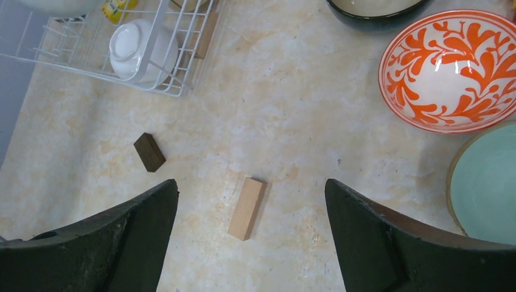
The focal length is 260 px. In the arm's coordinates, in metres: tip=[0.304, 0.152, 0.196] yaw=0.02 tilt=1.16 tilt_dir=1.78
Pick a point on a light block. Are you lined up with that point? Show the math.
Light block: at (246, 208)
Where the gripper would land if lowered straight down: (315, 200)
Gap right in the image ≈ -0.083 m
Gap up in the image ≈ -0.009 m
Image right, in the arm's axes = (cos(yaw), sin(yaw)) = (cos(0.02), sin(0.02)) = (1.000, 0.020)
Image up, in the arm's axes = (-sin(yaw), cos(yaw)) = (-0.020, 1.000)
Move = gap right · image right + gap up · image up = -0.083 · (1.000, 0.020) + (-0.009) · (-0.020, 1.000) = (-0.083, -0.011) m
Target = tip + move = (0.304, 0.152) + (-0.083, -0.011) = (0.221, 0.141) m
Distance to move = √((-0.083)² + (-0.011)²) = 0.084 m
Lined up (within 0.02 m)? 0.084 ≥ 0.02, so no
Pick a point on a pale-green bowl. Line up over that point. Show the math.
Pale-green bowl: at (487, 183)
Where the gripper would land if lowered straight down: (315, 200)
Gap right in the image ≈ 0.160 m
Gap up in the image ≈ 0.010 m
Image right, in the arm's axes = (cos(yaw), sin(yaw)) = (cos(0.02), sin(0.02)) = (1.000, 0.020)
Image up, in the arm's axes = (-sin(yaw), cos(yaw)) = (-0.020, 1.000)
Move = gap right · image right + gap up · image up = 0.160 · (1.000, 0.020) + 0.010 · (-0.020, 1.000) = (0.160, 0.013) m
Target = tip + move = (0.304, 0.152) + (0.160, 0.013) = (0.464, 0.165) m
Distance to move = √(0.160² + 0.013²) = 0.161 m
Lined up already (within 0.02 m)? 0.161 ≥ 0.02, so no
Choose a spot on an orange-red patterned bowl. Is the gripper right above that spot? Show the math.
Orange-red patterned bowl: at (451, 69)
Where the gripper would land if lowered straight down: (315, 200)
Gap right in the image ≈ 0.150 m
Gap up in the image ≈ 0.126 m
Image right, in the arm's axes = (cos(yaw), sin(yaw)) = (cos(0.02), sin(0.02)) = (1.000, 0.020)
Image up, in the arm's axes = (-sin(yaw), cos(yaw)) = (-0.020, 1.000)
Move = gap right · image right + gap up · image up = 0.150 · (1.000, 0.020) + 0.126 · (-0.020, 1.000) = (0.147, 0.129) m
Target = tip + move = (0.304, 0.152) + (0.147, 0.129) = (0.451, 0.281) m
Distance to move = √(0.147² + 0.129²) = 0.196 m
Lined up (within 0.02 m)? 0.196 ≥ 0.02, so no
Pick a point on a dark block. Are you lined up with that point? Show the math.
Dark block: at (149, 152)
Where the gripper would land if lowered straight down: (315, 200)
Gap right in the image ≈ -0.251 m
Gap up in the image ≈ 0.078 m
Image right, in the arm's axes = (cos(yaw), sin(yaw)) = (cos(0.02), sin(0.02)) = (1.000, 0.020)
Image up, in the arm's axes = (-sin(yaw), cos(yaw)) = (-0.020, 1.000)
Move = gap right · image right + gap up · image up = -0.251 · (1.000, 0.020) + 0.078 · (-0.020, 1.000) = (-0.253, 0.073) m
Target = tip + move = (0.304, 0.152) + (-0.253, 0.073) = (0.051, 0.225) m
Distance to move = √((-0.253)² + 0.073²) = 0.263 m
Lined up (within 0.02 m)? 0.263 ≥ 0.02, so no
